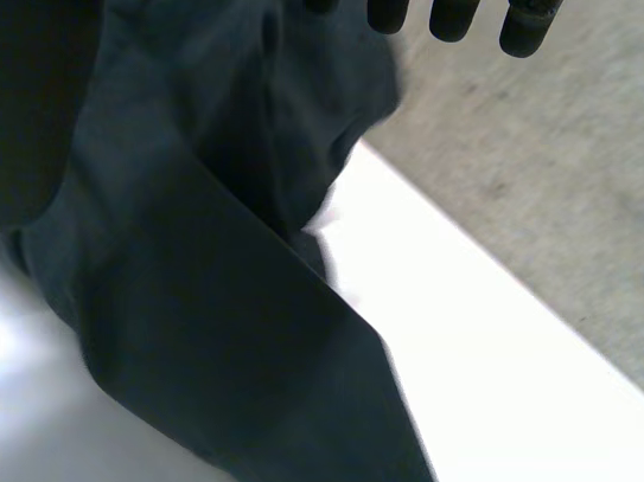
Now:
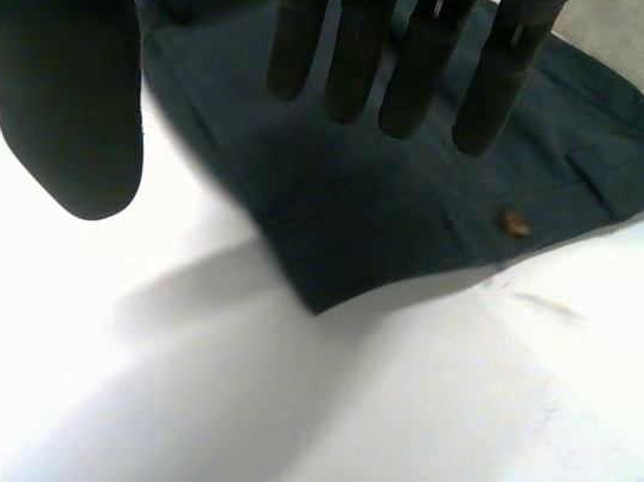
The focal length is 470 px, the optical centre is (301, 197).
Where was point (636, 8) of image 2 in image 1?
[420, 125]
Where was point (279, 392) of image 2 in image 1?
out of view
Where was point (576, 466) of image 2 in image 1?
out of view
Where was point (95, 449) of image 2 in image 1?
out of view
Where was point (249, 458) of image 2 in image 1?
out of view
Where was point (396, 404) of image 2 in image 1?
out of view
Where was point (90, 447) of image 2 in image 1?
out of view
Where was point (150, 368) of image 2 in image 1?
out of view
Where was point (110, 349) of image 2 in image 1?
out of view
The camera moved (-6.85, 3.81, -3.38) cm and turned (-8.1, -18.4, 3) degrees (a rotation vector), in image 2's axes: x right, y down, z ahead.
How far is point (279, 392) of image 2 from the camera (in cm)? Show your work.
Match in image 1: out of view, so can't triangulate
Depth ~ 18.1 cm
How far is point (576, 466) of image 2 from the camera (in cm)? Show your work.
Match in image 1: out of view, so can't triangulate
Depth ~ 18.4 cm
